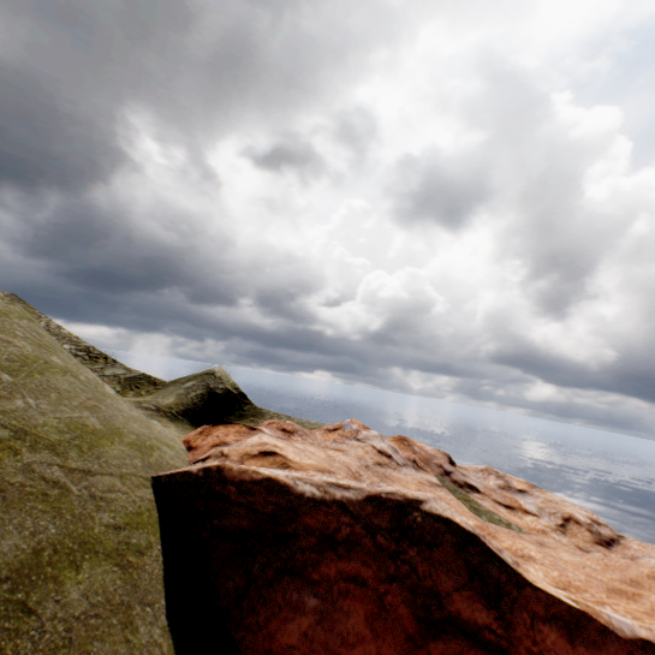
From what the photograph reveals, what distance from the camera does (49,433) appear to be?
1208 cm

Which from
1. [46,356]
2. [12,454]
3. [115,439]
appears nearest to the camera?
[12,454]

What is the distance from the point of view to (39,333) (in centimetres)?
1627

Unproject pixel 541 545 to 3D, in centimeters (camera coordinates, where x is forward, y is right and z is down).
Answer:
(2402, 1394, 1427)

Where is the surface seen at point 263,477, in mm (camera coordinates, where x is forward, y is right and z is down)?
(13415, -2203, 5327)

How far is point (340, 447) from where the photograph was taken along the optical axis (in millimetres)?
22041

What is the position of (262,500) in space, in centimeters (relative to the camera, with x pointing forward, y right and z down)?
(1285, -215, 588)

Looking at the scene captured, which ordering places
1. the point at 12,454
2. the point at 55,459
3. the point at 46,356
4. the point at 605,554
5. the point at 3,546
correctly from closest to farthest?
1. the point at 3,546
2. the point at 12,454
3. the point at 55,459
4. the point at 46,356
5. the point at 605,554

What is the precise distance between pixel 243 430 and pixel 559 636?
14.5 meters

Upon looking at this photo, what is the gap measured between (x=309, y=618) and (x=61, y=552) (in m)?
6.94

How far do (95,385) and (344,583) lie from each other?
12.5m

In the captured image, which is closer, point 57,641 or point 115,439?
point 57,641

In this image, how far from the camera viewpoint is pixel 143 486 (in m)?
13.1

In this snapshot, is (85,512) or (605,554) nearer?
(85,512)

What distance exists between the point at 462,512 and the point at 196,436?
1438 centimetres

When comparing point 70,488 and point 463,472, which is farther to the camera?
point 463,472

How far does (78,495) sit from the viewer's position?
11093 mm

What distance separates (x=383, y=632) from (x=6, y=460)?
11534 millimetres

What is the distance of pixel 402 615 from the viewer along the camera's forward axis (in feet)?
37.2

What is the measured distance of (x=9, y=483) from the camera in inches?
396

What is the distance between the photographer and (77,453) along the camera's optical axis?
12189mm

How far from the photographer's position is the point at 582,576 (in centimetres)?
1787

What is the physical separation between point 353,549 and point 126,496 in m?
7.40
